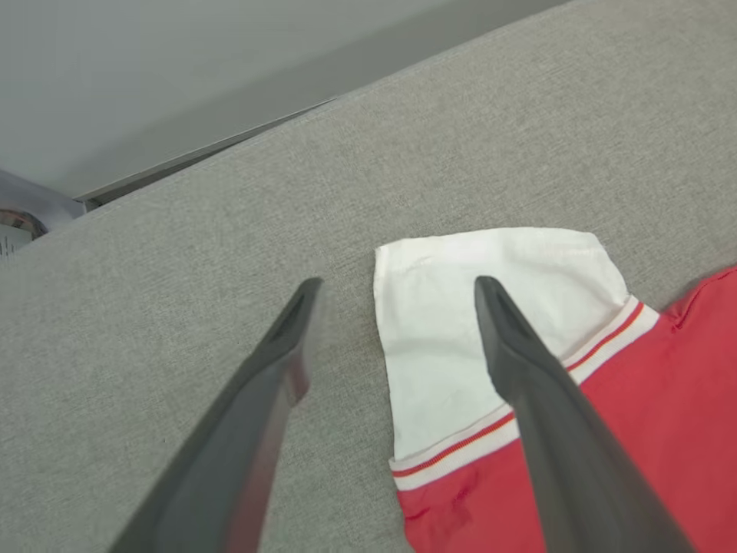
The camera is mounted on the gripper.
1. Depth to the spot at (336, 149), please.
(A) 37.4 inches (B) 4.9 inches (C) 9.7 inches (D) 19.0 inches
(C) 9.7 inches
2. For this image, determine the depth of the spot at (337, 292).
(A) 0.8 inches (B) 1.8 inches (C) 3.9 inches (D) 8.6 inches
(D) 8.6 inches
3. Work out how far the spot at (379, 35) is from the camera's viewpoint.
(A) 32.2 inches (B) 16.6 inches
(B) 16.6 inches
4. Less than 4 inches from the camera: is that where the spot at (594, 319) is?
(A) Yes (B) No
(B) No
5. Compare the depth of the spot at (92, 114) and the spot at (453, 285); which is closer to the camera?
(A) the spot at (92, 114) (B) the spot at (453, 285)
(B) the spot at (453, 285)
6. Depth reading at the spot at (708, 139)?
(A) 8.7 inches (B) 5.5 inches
(A) 8.7 inches
